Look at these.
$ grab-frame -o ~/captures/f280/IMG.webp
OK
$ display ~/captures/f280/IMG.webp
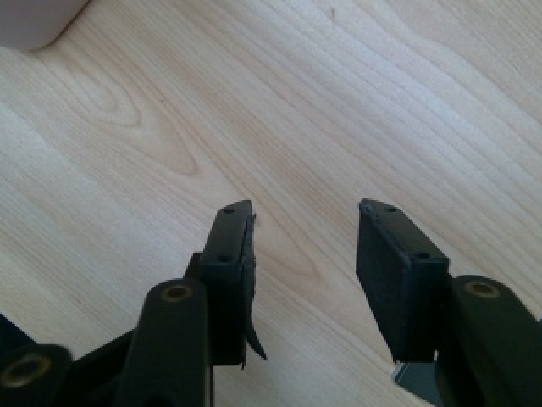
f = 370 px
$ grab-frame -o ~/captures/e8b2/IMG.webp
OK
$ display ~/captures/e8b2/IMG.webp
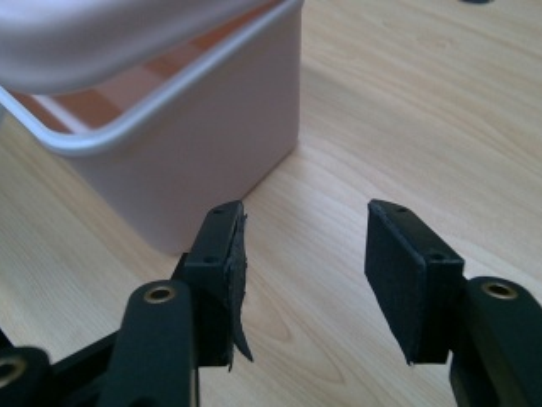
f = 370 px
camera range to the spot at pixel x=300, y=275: 250mm
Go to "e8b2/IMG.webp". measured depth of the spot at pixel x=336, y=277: 247mm
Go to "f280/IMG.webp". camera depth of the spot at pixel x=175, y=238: 185mm
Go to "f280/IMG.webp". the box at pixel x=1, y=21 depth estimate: 148mm
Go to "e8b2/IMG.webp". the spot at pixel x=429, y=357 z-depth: 75mm
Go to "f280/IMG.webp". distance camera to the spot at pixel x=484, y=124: 182mm
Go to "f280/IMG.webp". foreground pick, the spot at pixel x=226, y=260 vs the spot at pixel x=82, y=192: The spot at pixel x=226, y=260
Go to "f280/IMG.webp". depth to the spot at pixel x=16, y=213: 185mm
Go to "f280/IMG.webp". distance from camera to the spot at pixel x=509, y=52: 180mm
